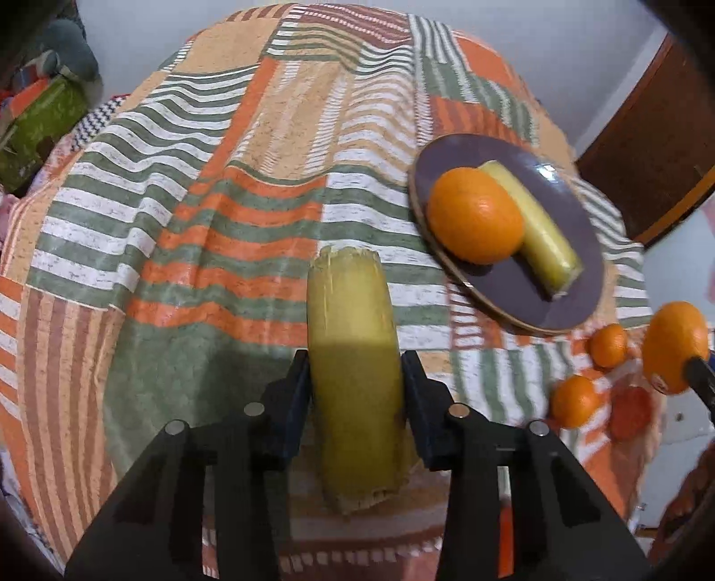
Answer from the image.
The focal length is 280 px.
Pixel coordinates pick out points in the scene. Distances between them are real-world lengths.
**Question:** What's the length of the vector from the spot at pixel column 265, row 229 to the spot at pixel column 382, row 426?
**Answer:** 126 mm

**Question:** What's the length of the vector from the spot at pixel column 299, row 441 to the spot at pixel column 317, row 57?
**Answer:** 353 mm

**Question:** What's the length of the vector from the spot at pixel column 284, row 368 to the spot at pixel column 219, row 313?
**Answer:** 44 mm

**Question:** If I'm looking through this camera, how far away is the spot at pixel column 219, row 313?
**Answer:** 127 mm

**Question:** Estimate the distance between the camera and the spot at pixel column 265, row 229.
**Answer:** 156 mm

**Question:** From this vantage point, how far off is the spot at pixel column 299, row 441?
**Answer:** 76 mm

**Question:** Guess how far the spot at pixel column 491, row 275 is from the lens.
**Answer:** 166 mm

